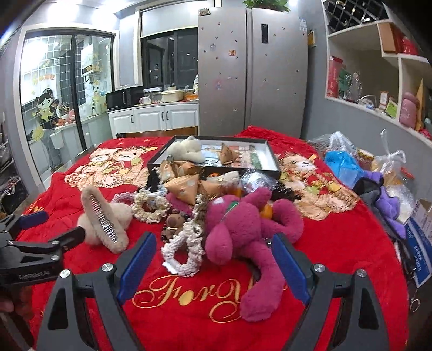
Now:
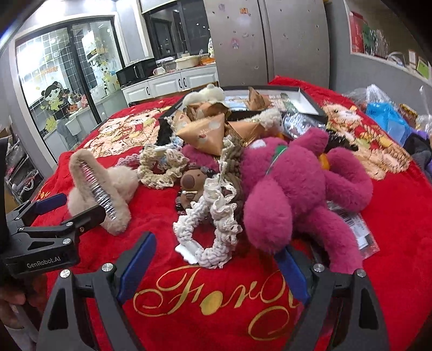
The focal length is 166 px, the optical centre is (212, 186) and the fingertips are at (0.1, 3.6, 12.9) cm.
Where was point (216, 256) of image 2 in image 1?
[189, 268]
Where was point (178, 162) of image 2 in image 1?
[164, 206]
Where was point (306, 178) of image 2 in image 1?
[245, 224]
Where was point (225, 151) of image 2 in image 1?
[196, 206]
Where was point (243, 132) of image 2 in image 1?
[210, 190]
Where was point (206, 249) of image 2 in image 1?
[182, 264]
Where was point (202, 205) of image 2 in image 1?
[180, 237]
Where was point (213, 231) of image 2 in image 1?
[187, 253]
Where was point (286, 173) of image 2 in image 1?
[232, 221]
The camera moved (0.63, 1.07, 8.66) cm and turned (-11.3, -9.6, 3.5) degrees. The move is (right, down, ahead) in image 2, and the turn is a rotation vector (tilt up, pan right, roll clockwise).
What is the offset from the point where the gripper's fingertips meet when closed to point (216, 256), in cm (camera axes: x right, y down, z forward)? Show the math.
Same point in image 1: (189, 268)
Lens distortion: too large to triangulate
Estimated depth: about 12.0 cm
Right of the camera: about 0.3 cm
Down from the camera: about 5.3 cm
Offset = (right, down, depth) - fingertips = (0.3, 5.3, 12.0) - (0.1, 3.6, 12.9) = (0.2, 1.7, -0.9) cm
Is that point where the fingertips would close? maybe
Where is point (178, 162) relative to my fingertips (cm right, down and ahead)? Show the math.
Same point in image 1: (164, 206)
Lens distortion: too large to triangulate
Estimated depth: about 18.5 cm
Right of the camera: about -4.0 cm
Down from the camera: about -2.8 cm
Offset = (right, down, depth) - fingertips = (-4.0, -2.8, 18.5) - (0.1, 3.6, 12.9) = (-4.1, -6.4, 5.6) cm
Is that point where the fingertips would close? no
